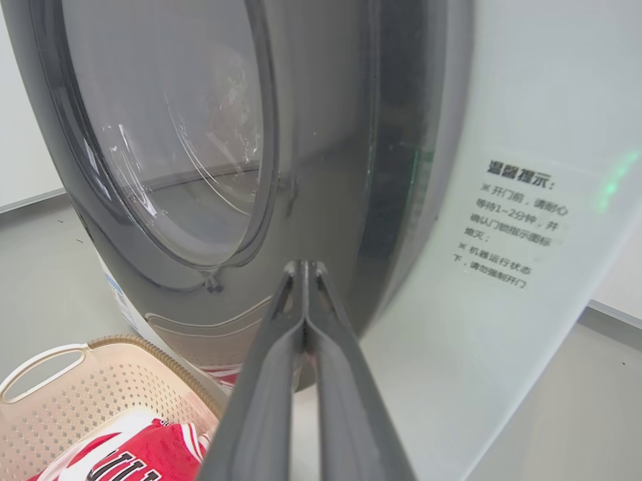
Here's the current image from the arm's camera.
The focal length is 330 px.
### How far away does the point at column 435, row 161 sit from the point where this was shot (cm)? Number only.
11.4

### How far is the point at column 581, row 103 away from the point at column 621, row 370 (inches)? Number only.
24.3

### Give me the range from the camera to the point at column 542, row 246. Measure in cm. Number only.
10.7

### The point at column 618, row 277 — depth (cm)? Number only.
55.7

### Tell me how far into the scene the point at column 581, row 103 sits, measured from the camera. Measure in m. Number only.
0.098

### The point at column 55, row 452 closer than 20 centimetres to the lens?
no

